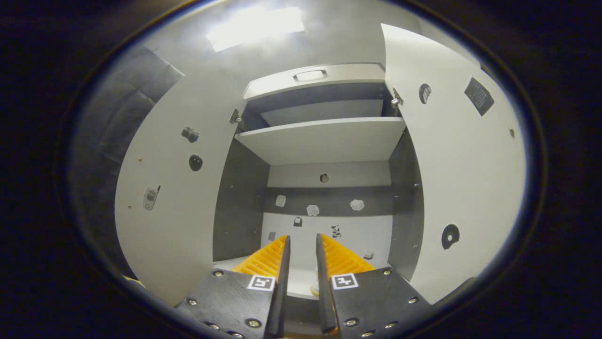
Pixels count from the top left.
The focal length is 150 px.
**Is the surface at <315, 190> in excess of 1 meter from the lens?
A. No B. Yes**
A.

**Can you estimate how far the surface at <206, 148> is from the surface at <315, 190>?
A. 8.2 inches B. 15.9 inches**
B.

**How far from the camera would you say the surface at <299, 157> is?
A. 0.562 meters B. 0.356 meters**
A.

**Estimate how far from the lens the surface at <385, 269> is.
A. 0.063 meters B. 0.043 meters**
A.

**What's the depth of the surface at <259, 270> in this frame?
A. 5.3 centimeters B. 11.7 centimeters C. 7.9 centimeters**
C.

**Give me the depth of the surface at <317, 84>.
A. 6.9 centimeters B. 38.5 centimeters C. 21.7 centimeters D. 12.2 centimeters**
B.

